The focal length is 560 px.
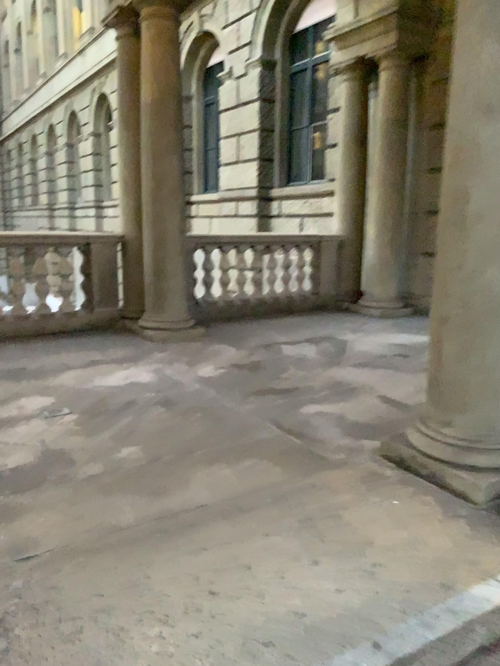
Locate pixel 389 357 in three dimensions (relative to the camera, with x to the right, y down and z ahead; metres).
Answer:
(1.14, 0.20, 4.58)

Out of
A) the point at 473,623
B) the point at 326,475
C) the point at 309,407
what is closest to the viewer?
the point at 473,623

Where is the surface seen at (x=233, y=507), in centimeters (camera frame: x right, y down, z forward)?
(-6, 69, 223)

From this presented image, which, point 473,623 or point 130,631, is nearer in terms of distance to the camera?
point 130,631

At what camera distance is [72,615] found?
1.61 m

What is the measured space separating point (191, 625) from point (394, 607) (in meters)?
0.60

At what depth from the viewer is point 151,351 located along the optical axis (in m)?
4.75

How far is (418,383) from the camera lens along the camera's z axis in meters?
3.92

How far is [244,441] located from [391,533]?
100 centimetres

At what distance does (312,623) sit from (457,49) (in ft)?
7.17

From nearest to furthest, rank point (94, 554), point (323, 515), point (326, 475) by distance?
point (94, 554) < point (323, 515) < point (326, 475)

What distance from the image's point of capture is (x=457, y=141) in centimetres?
229

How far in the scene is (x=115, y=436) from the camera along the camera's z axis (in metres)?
2.92

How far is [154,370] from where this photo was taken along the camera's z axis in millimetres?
4166

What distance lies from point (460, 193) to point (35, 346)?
3778mm

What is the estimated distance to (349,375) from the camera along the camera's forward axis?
13.3 ft

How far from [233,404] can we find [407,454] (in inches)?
45.4

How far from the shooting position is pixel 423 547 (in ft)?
6.54

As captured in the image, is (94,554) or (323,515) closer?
(94,554)

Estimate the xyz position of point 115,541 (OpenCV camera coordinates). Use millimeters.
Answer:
(-474, 734, 1975)

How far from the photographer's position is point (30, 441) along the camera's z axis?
2.83 m

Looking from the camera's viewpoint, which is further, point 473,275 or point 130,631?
point 473,275

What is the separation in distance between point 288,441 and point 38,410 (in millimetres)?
1493
